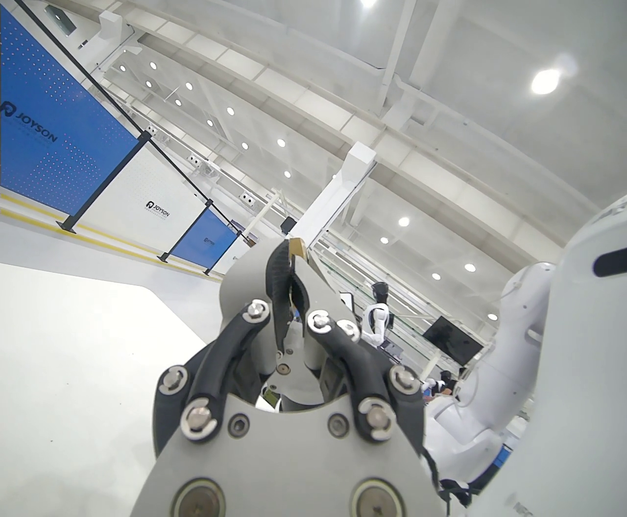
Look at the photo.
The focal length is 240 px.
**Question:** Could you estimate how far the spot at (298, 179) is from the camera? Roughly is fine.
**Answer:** 824 cm

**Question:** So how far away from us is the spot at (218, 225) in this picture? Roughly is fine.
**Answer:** 405 cm

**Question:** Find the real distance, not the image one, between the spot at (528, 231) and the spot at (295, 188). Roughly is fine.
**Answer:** 685 cm

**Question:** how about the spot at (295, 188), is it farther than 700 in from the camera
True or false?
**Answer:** false

